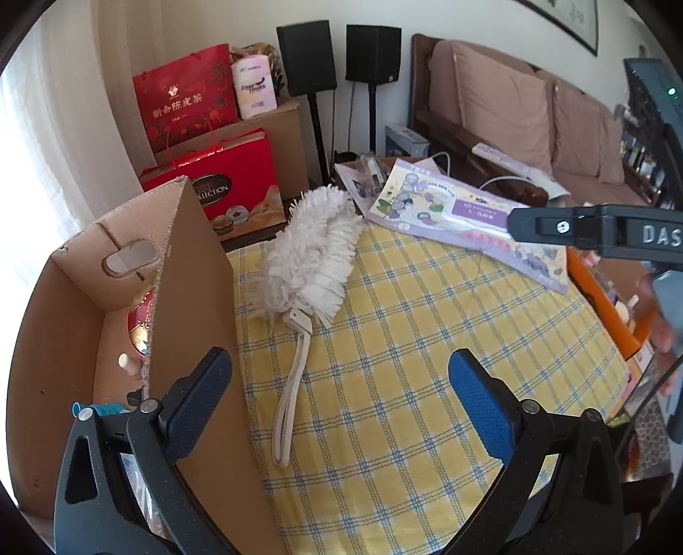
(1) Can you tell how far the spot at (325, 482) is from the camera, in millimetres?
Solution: 167 mm.
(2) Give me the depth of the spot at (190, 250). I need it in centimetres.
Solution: 18.7 cm.
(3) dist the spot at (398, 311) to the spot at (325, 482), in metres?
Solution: 0.186 m.
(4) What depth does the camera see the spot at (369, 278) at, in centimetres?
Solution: 30.5 cm.
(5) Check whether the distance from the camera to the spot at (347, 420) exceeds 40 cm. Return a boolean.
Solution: False
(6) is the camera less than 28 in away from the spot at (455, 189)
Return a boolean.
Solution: True
